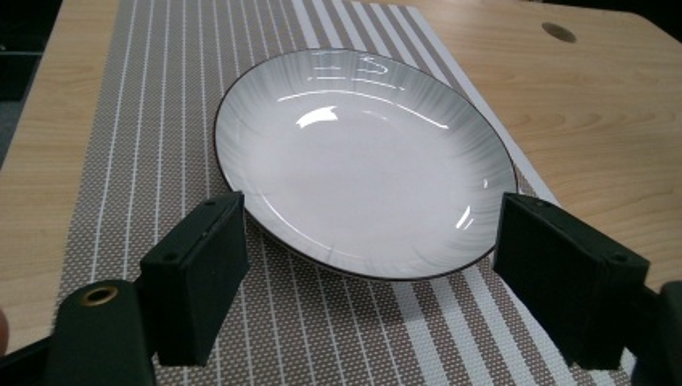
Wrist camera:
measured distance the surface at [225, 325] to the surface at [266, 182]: 79 millimetres
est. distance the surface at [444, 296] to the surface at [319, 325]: 70 millimetres
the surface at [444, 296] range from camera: 185 millimetres
